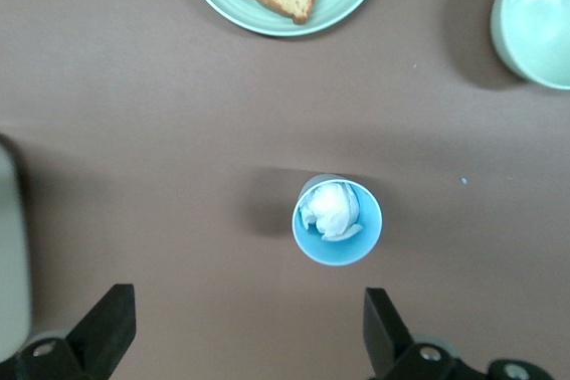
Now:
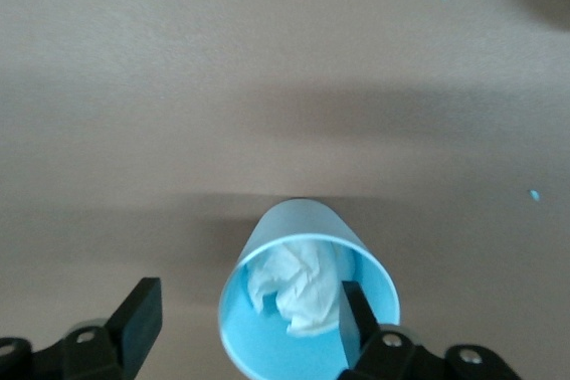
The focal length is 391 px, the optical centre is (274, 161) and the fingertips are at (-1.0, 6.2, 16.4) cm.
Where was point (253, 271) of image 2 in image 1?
[305, 207]
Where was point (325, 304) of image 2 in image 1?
[343, 225]
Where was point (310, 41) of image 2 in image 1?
[340, 85]
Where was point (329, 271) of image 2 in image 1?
[345, 209]
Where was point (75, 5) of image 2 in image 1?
[212, 56]
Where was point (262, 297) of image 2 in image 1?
[307, 223]
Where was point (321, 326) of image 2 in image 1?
[340, 236]
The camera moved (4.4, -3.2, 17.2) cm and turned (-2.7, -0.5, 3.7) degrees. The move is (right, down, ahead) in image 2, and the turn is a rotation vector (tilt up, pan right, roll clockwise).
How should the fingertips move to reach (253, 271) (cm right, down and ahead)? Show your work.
In image 1: (305, 207)
Lens distortion: small
Without the rotation = (305, 207) rotated by (2.7, 0.5, -3.7) degrees = (311, 186)
Parallax in y = 186 - 271 = -85 px
Pixels from centre = 186 - 161 = 25 px
Depth = (focal length * move down - pixels from centre * move ahead) / parallax = (391 * (-3.2) - 25 * 17.2) / (-85) = (-1251.2 - 430) / (-85) = -1681.2 / (-85) = 19.8 cm
Right of the camera = (x - centre x) * depth / focal length = (253 - 274) * 19.8 / 391 = -1.1 cm
Down from the camera = (y - centre y) * depth / focal length = (271 - 161) * 19.8 / 391 = 5.6 cm
From the fingertips = (right, down, depth) - fingertips = (-1.1, 5.6, 19.8) - (-1.0, 6.2, 16.4) = (-0.1, -0.6, 3.4) cm
Would the fingertips close on that exact spot? no
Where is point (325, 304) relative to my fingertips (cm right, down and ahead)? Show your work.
In image 1: (343, 225)
Lens distortion: small
Without the rotation = (343, 225) rotated by (2.7, 0.5, -3.7) degrees = (349, 202)
Parallax in y = 202 - 304 = -102 px
Pixels from centre = 202 - 161 = 41 px
Depth = (focal length * move down - pixels from centre * move ahead) / parallax = (391 * (-3.2) - 41 * 17.2) / (-102) = (-1251.2 - 705.2) / (-102) = -1956.4 / (-102) = 19.2 cm
Right of the camera = (x - centre x) * depth / focal length = (325 - 274) * 19.2 / 391 = 2.5 cm
Down from the camera = (y - centre y) * depth / focal length = (304 - 161) * 19.2 / 391 = 7.0 cm
From the fingertips = (right, down, depth) - fingertips = (2.5, 7.0, 19.2) - (-1.0, 6.2, 16.4) = (3.5, 0.8, 2.8) cm
Would the fingertips close on that exact spot? no
